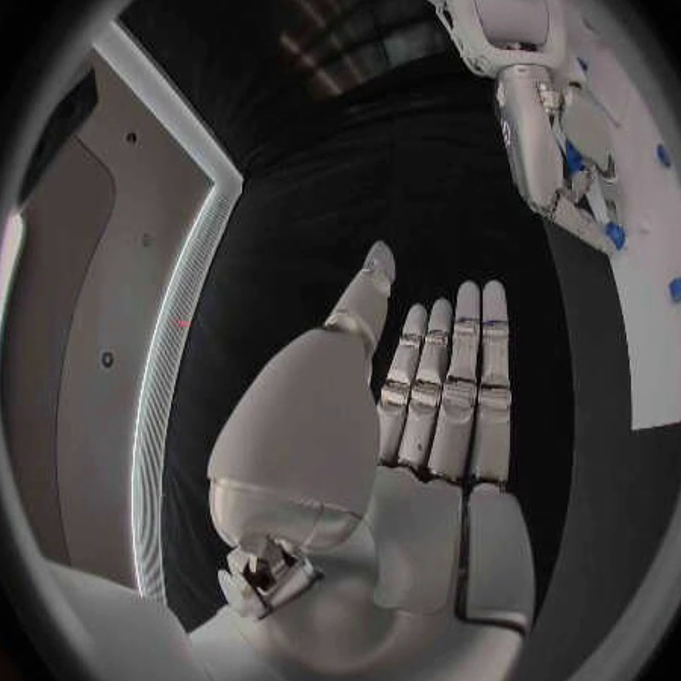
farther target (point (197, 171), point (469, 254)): Point (197, 171)
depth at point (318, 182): 106.4 centimeters
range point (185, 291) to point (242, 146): 107.7 centimeters
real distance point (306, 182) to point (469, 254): 100.8 centimeters
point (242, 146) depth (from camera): 134.8 centimeters
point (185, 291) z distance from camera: 120.2 centimeters
